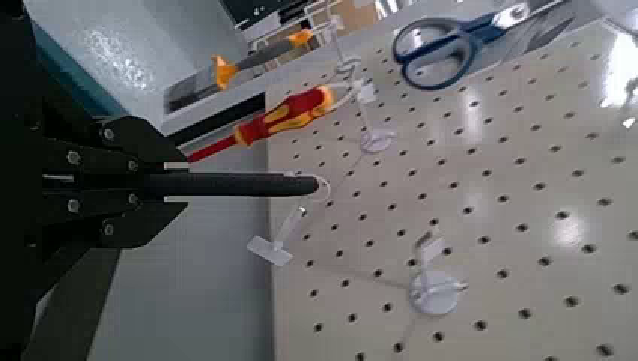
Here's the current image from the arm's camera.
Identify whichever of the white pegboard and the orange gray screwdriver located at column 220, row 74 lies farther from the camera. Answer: orange gray screwdriver
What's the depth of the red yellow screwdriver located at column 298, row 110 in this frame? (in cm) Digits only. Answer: 29.8
